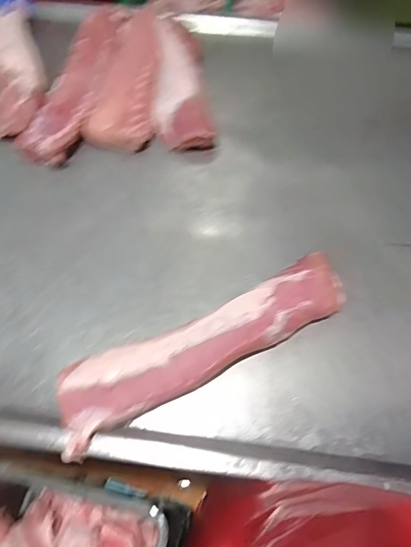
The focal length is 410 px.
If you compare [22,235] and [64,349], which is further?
[22,235]

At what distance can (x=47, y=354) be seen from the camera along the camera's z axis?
69.9 cm

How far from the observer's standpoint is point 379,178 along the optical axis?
90.4 centimetres

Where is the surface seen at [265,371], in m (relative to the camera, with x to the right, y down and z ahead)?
(0.103, 0.170, 0.700)

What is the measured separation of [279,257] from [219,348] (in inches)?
10.59

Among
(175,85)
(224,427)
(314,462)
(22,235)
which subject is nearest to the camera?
(314,462)

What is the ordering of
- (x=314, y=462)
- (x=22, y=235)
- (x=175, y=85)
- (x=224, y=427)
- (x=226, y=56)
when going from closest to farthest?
(x=314, y=462) < (x=224, y=427) < (x=22, y=235) < (x=175, y=85) < (x=226, y=56)

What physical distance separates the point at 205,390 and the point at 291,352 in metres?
0.166

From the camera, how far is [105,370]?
63.1 centimetres

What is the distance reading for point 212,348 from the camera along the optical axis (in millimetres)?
653

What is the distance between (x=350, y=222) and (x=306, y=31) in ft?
2.281

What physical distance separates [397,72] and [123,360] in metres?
0.933

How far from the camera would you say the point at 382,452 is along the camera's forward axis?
2.058 ft

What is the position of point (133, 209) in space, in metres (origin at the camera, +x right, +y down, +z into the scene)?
(-0.145, -0.129, 0.817)

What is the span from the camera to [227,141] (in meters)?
0.975

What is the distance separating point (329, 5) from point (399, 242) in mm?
870

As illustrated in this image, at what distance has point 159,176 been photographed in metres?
0.910

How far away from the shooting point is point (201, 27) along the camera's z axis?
46.75 inches

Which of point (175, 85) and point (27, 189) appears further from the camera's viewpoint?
point (175, 85)

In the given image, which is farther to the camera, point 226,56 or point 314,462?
point 226,56

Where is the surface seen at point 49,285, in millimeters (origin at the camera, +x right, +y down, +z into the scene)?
(-291, 22, 760)

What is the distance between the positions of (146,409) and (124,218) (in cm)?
37.6

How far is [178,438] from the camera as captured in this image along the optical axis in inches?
24.75
